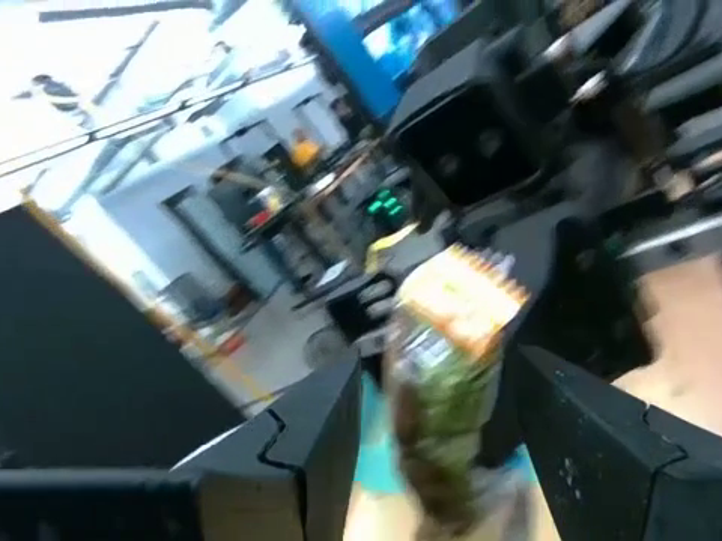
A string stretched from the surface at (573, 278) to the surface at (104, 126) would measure 563.5 centimetres.
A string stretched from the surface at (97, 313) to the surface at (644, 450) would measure 241.3 centimetres.
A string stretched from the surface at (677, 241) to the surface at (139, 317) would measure 242.7 centimetres.
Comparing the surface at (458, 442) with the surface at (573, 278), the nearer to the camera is the surface at (458, 442).
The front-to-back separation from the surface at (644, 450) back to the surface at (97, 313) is 210.2 centimetres.
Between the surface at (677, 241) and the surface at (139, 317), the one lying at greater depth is the surface at (139, 317).
